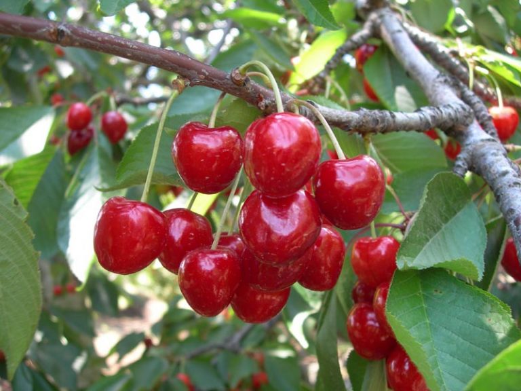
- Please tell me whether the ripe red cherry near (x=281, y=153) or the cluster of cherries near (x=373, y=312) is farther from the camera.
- the cluster of cherries
